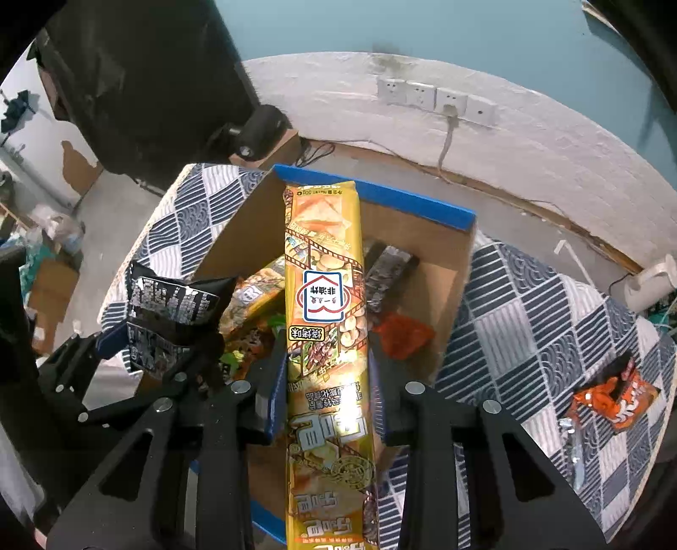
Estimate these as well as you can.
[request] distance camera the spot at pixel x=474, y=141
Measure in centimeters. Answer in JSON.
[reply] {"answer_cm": 60.7}
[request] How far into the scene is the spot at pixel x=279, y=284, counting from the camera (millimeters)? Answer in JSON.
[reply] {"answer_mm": 263}
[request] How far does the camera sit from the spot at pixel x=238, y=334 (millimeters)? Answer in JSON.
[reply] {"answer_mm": 241}
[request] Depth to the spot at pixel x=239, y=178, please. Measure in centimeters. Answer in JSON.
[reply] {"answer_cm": 43.1}
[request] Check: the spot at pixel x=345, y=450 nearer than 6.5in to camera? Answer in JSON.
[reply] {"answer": true}
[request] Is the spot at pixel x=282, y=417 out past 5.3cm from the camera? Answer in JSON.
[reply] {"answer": true}
